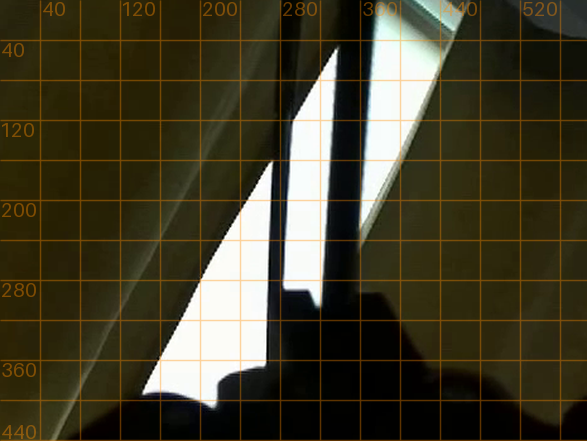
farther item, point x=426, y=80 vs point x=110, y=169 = point x=426, y=80
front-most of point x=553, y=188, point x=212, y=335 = point x=212, y=335
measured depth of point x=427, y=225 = 1.31 m
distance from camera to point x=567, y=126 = 1.40 m
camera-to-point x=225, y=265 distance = 1.19 m
